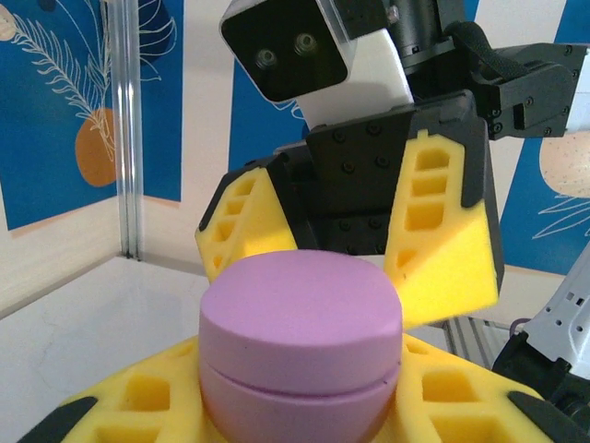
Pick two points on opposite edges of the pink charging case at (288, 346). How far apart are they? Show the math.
Actual span ≈ 3.6 cm
Edge pixels: (199, 346), (401, 346)
Span in pixels = 401 − 199 = 202 px
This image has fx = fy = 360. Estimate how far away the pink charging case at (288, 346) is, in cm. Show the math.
Depth = focal length × actual span / span in pixels = 360 × 3.6 / 202 = 6.4 cm
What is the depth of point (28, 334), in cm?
54.6
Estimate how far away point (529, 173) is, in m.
0.63
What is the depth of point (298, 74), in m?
0.14
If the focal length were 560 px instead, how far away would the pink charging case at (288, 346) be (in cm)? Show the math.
Depth = focal length × actual span / span in pixels = 560 × 3.6 / 202 = 10.0 cm
